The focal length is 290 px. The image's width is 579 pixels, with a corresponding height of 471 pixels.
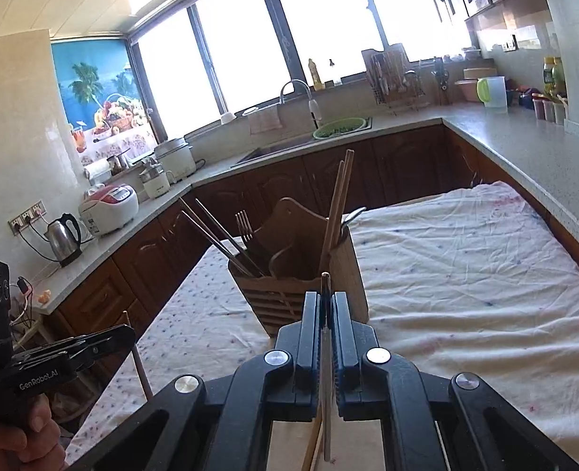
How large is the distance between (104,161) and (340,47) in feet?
5.91

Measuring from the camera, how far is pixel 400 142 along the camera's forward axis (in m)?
1.24

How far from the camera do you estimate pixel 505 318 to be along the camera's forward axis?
27.4 cm

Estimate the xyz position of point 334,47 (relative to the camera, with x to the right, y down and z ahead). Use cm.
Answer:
(28.2, -130.1, 169.4)

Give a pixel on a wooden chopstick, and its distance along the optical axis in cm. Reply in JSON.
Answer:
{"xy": [309, 463], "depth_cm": 22.6}

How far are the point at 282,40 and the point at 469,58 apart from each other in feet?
4.26

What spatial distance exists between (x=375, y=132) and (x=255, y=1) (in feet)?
4.87

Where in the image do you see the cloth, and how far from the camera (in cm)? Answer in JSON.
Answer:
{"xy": [480, 278], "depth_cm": 34.8}

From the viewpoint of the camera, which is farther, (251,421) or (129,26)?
(129,26)

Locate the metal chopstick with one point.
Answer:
[325, 410]

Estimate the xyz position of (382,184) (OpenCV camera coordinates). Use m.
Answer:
(0.456, -0.250, 1.370)

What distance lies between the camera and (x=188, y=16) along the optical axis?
1788mm

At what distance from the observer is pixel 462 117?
0.99m

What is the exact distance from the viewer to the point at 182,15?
1.79 m

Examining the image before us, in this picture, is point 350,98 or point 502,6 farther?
point 350,98

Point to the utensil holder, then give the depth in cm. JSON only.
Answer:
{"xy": [301, 259], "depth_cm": 36.2}

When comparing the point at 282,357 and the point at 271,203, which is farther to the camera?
the point at 271,203

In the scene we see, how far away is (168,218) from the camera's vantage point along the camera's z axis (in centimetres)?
147.5

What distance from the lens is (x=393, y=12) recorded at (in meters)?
1.46

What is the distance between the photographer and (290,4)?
1.61 m

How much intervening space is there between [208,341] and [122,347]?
27.4 cm
